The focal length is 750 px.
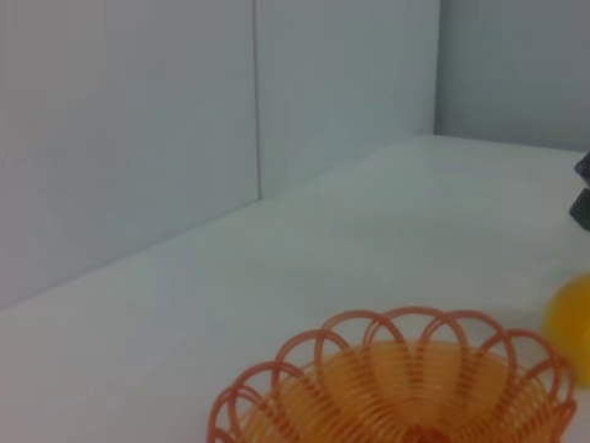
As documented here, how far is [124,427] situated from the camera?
37.5 cm

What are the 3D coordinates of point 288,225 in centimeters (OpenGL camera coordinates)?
(-0.5, -0.4, -64.8)

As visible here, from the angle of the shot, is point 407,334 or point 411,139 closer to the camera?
point 407,334

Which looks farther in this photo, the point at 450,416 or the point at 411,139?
the point at 411,139

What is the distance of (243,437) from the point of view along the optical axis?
313 millimetres

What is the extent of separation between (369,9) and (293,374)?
0.547 meters

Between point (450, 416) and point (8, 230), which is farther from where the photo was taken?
point (8, 230)

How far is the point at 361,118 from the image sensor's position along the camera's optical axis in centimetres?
83.4

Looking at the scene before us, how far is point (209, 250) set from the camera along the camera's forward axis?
23.56 inches

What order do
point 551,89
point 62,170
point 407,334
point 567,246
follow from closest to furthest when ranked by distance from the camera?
point 407,334 → point 62,170 → point 567,246 → point 551,89

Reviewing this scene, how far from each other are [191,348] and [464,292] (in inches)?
7.56

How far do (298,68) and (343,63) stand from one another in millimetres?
79

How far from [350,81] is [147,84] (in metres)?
0.293

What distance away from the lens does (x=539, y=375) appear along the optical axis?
0.371m

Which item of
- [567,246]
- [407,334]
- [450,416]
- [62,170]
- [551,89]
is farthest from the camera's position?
[551,89]

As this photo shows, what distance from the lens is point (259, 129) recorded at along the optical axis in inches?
27.08

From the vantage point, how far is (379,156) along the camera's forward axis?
0.862m

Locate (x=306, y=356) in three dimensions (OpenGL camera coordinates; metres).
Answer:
(0.006, -0.079, -0.437)

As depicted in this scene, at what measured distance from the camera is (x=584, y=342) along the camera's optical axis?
1.392 feet

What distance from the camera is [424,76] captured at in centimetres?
93.7

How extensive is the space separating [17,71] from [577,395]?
378 millimetres

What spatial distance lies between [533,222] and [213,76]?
295mm

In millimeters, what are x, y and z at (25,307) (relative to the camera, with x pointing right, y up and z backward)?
(-183, -58, -506)
